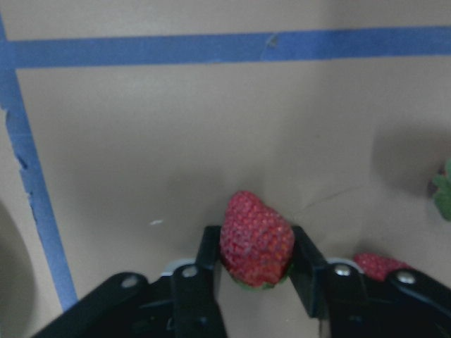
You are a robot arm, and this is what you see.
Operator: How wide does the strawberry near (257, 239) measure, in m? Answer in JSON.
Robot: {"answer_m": 0.028}
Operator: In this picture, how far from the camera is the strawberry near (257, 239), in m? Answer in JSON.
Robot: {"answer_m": 0.123}
